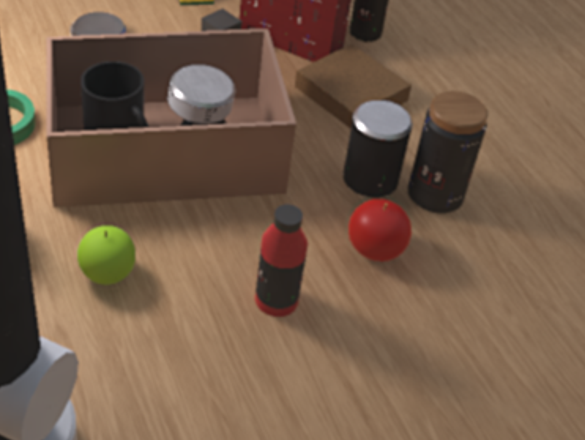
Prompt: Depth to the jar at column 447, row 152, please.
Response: Approx. 115.9 centimetres

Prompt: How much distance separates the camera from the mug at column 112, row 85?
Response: Approx. 124.6 centimetres

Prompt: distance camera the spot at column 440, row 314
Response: Approx. 112.7 centimetres

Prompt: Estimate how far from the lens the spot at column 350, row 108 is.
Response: Approx. 132.3 centimetres

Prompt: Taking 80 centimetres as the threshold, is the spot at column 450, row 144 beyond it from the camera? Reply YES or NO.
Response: YES

